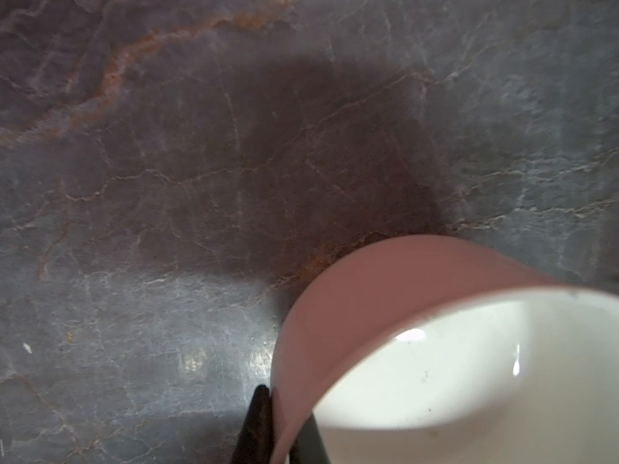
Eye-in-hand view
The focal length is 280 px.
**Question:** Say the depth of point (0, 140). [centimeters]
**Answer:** 10.7 centimeters

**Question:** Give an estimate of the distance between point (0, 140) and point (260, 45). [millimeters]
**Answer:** 116 millimeters

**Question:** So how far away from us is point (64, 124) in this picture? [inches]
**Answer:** 4.3 inches

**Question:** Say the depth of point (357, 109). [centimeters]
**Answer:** 12.4 centimeters

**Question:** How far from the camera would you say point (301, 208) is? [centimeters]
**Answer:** 12.8 centimeters

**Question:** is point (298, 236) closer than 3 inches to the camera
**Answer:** no

